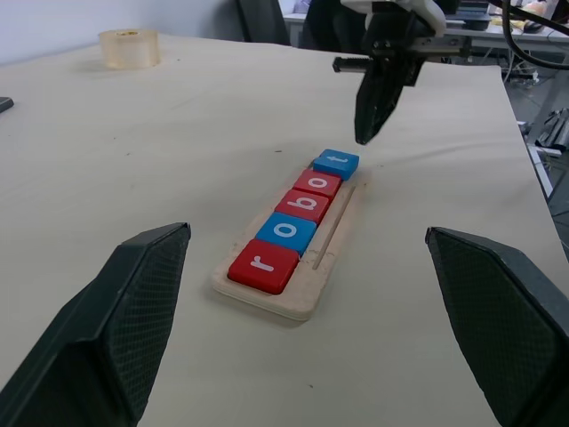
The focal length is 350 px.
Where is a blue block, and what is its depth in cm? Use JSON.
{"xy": [289, 231], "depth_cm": 20.9}
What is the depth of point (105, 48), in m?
0.536
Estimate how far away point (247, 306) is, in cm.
17.8
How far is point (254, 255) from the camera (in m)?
0.190
